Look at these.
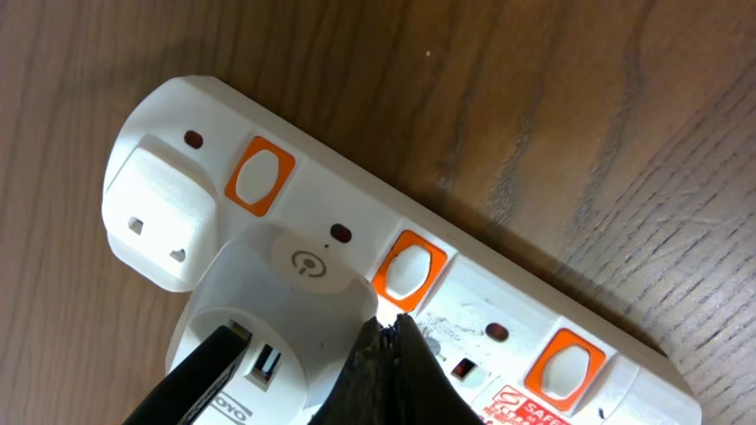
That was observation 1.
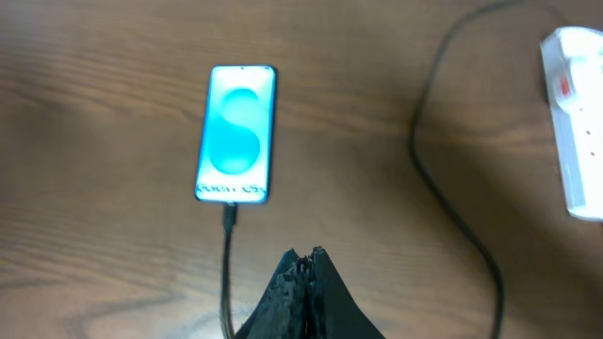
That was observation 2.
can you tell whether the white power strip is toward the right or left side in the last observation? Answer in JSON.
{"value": "right"}
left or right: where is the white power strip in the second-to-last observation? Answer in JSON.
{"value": "left"}
